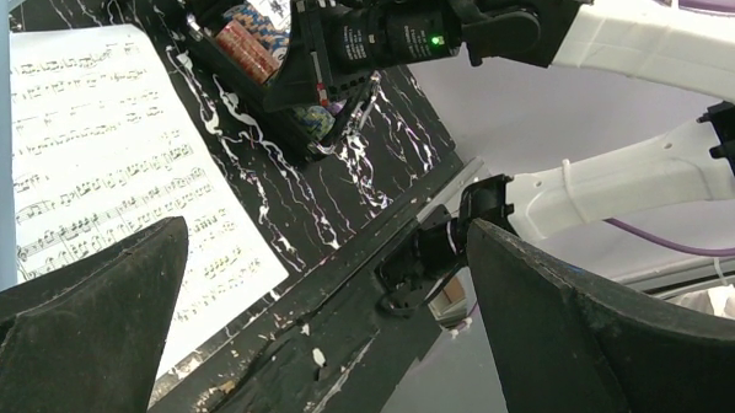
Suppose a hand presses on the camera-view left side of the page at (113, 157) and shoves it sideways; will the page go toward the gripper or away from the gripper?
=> toward the gripper
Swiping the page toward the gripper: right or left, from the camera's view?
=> right
